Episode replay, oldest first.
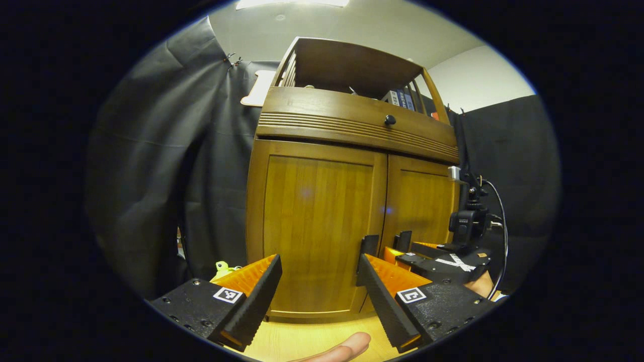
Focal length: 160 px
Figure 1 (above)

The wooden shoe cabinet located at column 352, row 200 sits 31.8 cm from the camera.
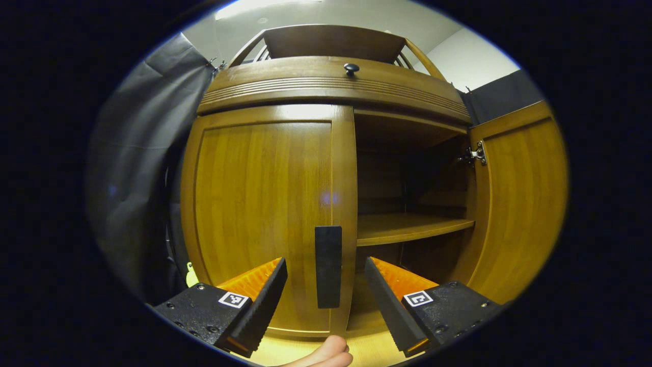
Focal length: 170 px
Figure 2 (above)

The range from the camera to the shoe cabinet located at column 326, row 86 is 21.6 cm.
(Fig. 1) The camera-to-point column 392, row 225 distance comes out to 32.7 cm.
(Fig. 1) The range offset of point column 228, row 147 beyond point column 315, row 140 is 33.9 cm.
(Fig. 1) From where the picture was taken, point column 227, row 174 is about 65.1 cm away.
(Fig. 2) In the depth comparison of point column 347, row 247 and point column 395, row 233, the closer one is point column 347, row 247.
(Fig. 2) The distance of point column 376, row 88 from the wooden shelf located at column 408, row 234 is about 28.1 cm.
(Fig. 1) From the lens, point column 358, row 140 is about 32.1 cm away.
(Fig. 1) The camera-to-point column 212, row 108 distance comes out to 56.0 cm.
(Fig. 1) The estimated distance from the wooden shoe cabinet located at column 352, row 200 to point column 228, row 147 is 65.0 cm.
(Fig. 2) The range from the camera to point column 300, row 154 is 20.9 cm.
